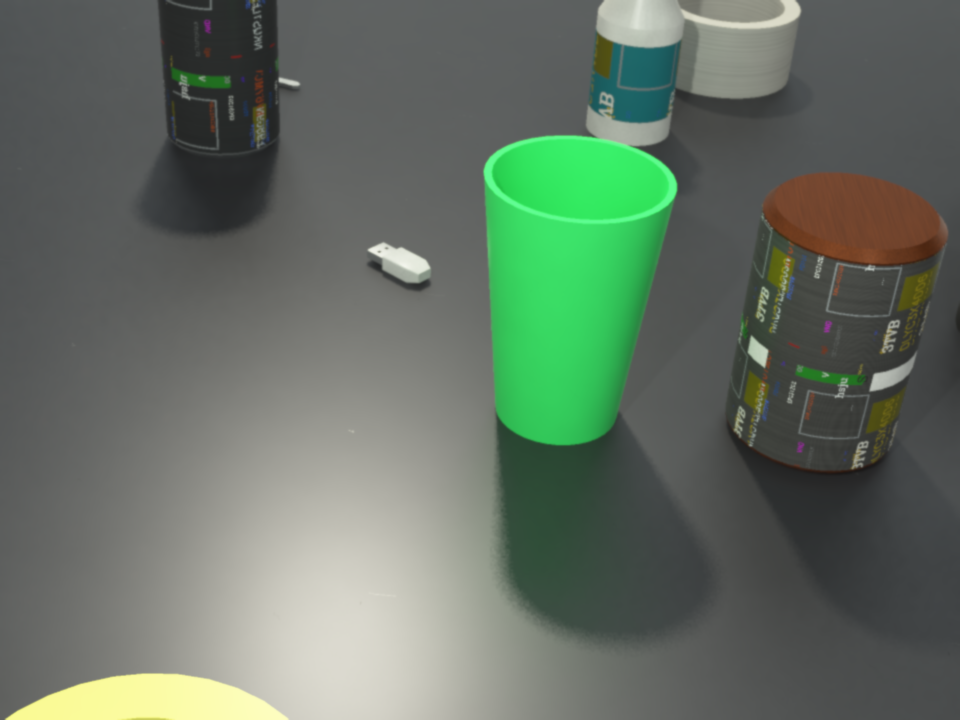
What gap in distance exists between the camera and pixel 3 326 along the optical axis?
0.671 metres

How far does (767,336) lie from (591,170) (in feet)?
0.338

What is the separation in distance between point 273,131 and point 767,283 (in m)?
0.364

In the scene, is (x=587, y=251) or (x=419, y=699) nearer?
(x=419, y=699)

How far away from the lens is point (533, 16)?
3.440 feet

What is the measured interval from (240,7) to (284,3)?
0.272 meters

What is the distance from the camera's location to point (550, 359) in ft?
1.935

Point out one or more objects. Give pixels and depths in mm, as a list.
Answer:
- cup (569, 278): 562 mm

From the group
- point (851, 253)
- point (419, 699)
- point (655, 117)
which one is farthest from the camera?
point (655, 117)

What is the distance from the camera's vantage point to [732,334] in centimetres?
70.1

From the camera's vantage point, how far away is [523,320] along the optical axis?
584mm

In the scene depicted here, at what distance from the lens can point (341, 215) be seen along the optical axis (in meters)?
0.780

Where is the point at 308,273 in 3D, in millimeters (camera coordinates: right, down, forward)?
(-87, -44, 727)

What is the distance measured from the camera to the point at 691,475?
60.7cm

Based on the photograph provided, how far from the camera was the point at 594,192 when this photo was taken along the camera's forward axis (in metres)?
0.617

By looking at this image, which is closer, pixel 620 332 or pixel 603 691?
pixel 603 691

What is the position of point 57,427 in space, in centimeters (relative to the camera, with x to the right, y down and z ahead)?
(-18.0, 2.9, 60.9)

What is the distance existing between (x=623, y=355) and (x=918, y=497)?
13.8 cm
